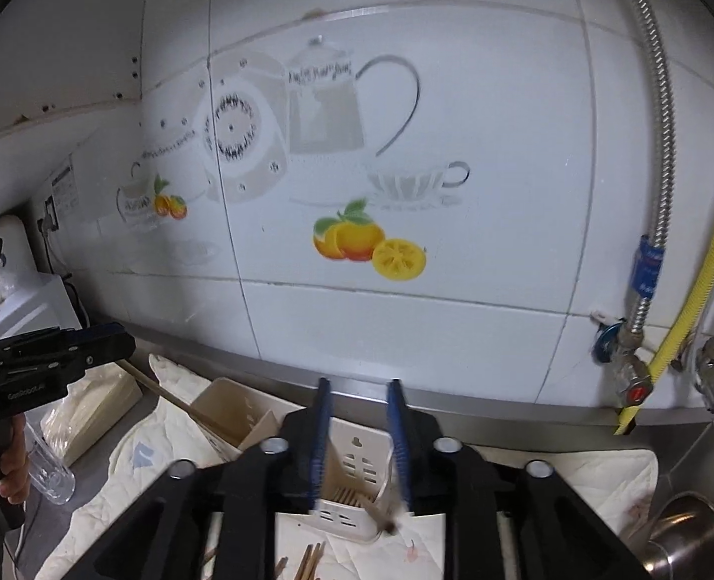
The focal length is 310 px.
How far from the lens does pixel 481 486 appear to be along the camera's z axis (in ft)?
0.191

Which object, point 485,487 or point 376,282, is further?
point 376,282

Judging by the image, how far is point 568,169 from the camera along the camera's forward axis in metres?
0.176

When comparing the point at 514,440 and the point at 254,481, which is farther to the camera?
the point at 514,440

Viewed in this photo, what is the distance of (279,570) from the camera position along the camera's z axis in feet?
0.696

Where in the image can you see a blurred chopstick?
(382, 516)

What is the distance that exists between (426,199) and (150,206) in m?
0.336

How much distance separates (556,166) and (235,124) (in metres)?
0.274

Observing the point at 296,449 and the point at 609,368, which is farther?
the point at 609,368

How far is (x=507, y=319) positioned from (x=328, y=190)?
0.189 meters

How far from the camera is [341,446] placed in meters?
0.255

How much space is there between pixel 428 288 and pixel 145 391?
0.552 m

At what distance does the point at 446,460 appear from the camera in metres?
0.070

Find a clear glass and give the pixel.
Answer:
[52, 471]

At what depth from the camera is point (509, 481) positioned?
0.063 metres

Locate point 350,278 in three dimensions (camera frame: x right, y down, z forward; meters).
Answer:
(-0.006, -0.010, 0.280)

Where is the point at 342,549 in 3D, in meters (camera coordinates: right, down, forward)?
(-0.015, 0.272, 0.239)

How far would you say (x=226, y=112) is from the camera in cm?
24.0

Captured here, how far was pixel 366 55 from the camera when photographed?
18.6 cm
